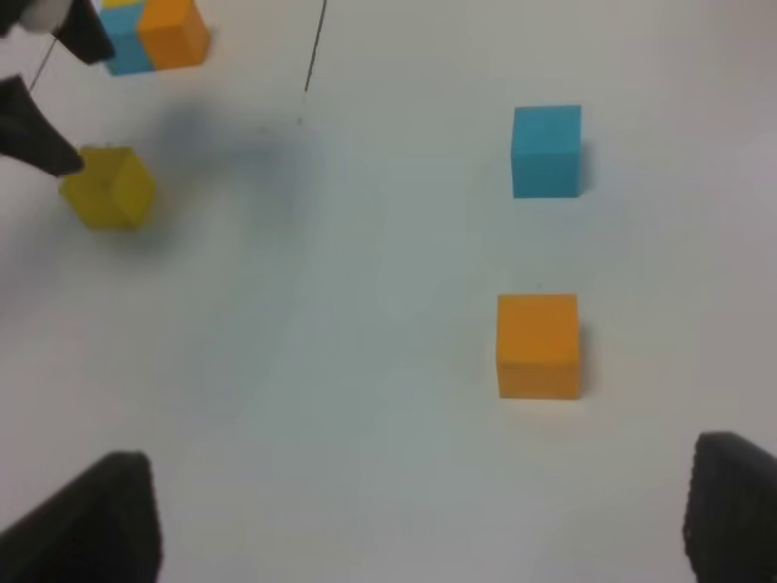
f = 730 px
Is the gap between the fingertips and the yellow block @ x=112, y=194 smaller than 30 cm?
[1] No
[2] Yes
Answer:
[1]
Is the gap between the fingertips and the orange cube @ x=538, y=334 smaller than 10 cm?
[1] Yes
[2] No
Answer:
[2]
